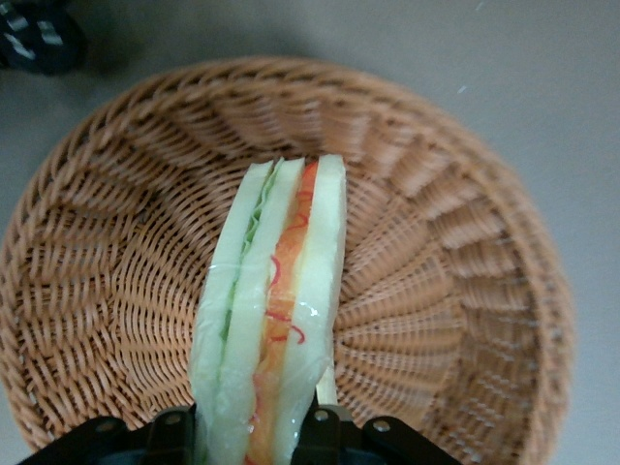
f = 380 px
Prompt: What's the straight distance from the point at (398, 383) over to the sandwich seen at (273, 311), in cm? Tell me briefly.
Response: Straight line: 13.6cm.

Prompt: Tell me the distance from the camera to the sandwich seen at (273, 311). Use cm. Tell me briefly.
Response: Looks like 13.1cm.

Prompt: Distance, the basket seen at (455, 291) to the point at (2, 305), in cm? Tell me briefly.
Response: Around 24.1cm.

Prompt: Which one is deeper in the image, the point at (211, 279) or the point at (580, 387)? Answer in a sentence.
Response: The point at (580, 387) is farther.

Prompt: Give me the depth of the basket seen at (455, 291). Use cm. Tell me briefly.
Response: Roughly 21.6cm.

